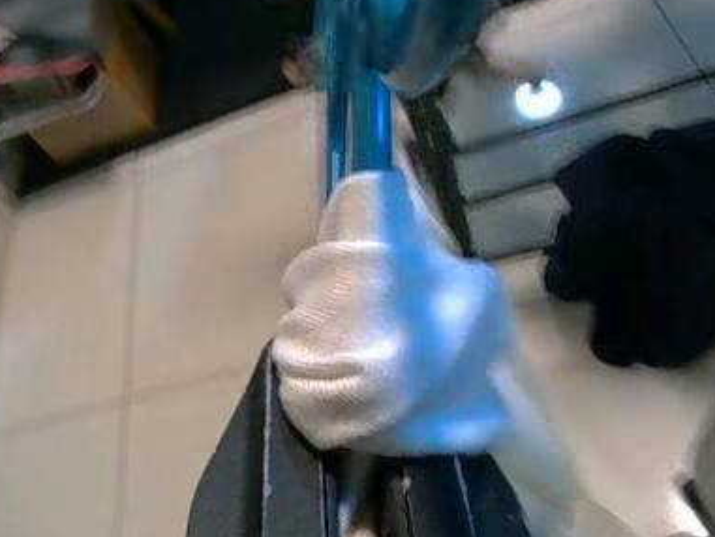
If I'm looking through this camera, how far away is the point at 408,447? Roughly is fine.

about 8 cm

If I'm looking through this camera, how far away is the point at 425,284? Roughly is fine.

about 8 cm

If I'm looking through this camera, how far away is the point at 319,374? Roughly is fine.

about 7 cm

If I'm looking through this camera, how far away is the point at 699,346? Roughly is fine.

about 102 cm

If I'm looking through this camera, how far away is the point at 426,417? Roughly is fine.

about 8 cm

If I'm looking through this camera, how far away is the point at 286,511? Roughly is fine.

about 7 cm

